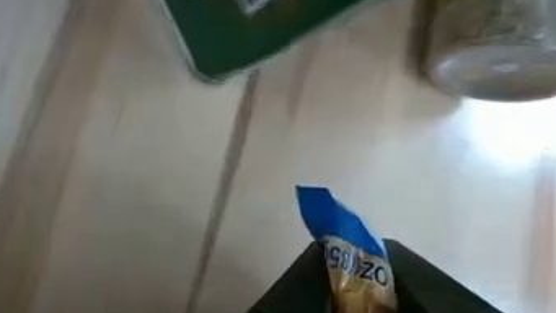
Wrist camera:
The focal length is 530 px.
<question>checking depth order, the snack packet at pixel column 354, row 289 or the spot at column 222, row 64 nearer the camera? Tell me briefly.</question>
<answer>The snack packet at pixel column 354, row 289 is closer.</answer>
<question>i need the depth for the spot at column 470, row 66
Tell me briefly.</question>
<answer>Around 15.1cm.</answer>
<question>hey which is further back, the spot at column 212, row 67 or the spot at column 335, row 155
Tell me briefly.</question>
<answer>The spot at column 335, row 155, it's more distant.</answer>
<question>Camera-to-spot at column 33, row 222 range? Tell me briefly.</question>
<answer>Maybe 10.8cm.</answer>
